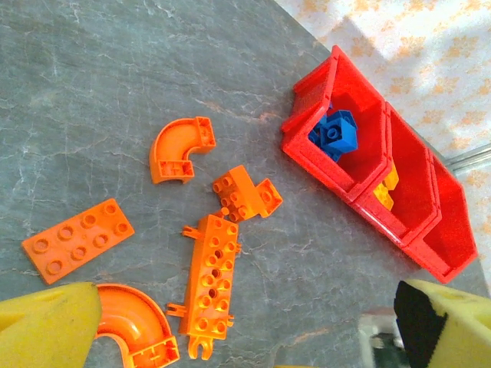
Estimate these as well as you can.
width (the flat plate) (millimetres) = 31
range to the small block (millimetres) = 281
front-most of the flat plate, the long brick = flat plate
